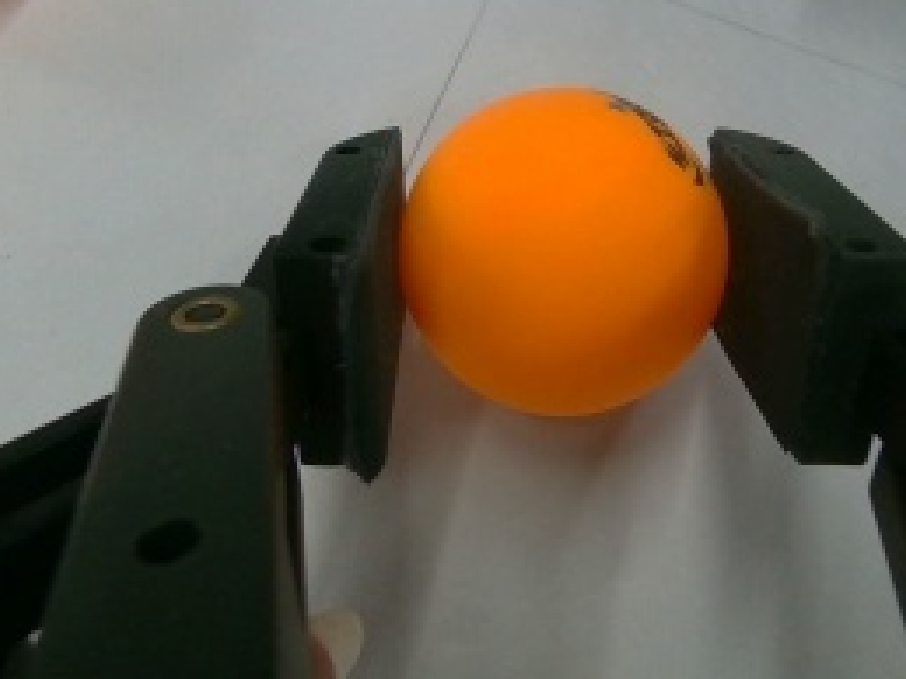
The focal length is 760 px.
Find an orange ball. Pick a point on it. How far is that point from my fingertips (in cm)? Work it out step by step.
Where the fingertips would meet: pixel (539, 226), depth ≈ 10.8 cm
Orange ball: pixel (564, 250), depth ≈ 7.1 cm
Ahead = object depth - fingertip depth = 7.1 - 10.8 = -3.7 cm
Right of the fingertips ≈ 0.1 cm
Down from the fingertips ≈ 0.4 cm
Total distance = √(ahead² + right² + down²) = √((-3.7)² + 0.1² + 0.4²) = 3.7 cm
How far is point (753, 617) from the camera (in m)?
0.103
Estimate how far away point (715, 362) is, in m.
0.117
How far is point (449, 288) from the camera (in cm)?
7.6
